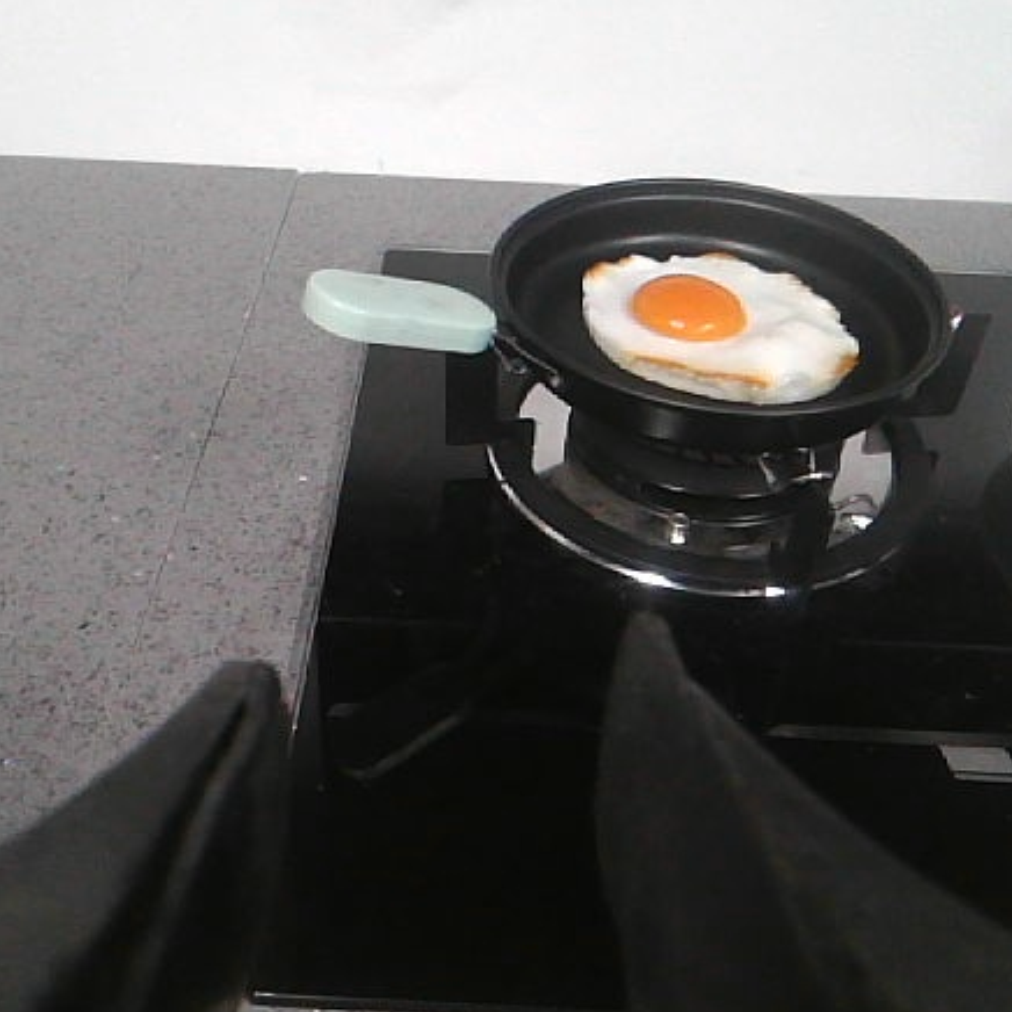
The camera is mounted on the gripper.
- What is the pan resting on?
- The pan is resting on the stove burner.
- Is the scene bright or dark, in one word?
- Bright
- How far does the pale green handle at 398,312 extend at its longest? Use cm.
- The length of the pale green handle at 398,312 is about 6.2 cm.
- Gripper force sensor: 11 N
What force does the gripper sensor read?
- The gripper force sensor reads 11 N.
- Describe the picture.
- A black pan with a pale green handle holds a fried egg on a black gas stove beside a grey speckled countertop, with dark gripper fingers in the foreground.
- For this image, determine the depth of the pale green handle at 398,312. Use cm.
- The range from the camera to the pale green handle at 398,312 is 34.1 cm.
